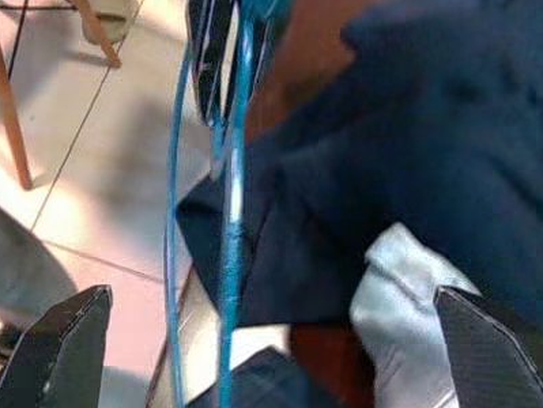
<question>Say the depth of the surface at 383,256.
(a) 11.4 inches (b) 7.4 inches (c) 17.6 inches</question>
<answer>(a) 11.4 inches</answer>
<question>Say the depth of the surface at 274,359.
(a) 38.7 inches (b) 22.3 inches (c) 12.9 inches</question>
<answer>(c) 12.9 inches</answer>
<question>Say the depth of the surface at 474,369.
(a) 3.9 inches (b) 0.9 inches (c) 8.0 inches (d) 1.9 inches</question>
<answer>(a) 3.9 inches</answer>
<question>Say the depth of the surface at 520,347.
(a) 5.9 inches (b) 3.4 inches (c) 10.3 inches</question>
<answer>(b) 3.4 inches</answer>
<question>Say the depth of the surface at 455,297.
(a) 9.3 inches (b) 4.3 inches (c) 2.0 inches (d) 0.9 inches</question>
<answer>(b) 4.3 inches</answer>
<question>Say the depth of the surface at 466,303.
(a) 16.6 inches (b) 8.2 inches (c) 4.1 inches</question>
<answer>(c) 4.1 inches</answer>
